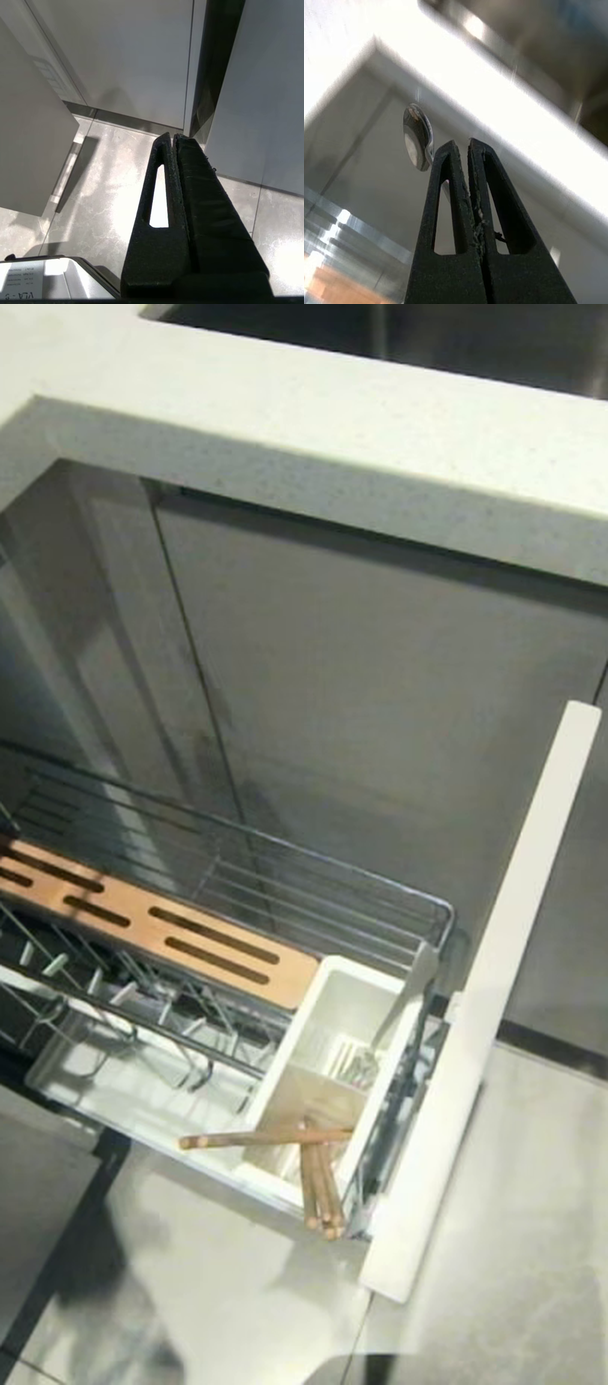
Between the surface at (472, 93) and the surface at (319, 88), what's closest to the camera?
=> the surface at (319, 88)
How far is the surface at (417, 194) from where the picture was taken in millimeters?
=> about 601 millimeters
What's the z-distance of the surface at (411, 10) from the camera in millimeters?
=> about 480 millimeters
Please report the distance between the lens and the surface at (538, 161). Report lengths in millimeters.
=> about 465 millimeters
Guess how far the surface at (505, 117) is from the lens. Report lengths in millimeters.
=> about 470 millimeters
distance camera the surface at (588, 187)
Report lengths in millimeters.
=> about 494 millimeters
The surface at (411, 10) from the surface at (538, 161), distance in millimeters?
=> about 273 millimeters
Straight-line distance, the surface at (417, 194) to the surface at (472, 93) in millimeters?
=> about 228 millimeters
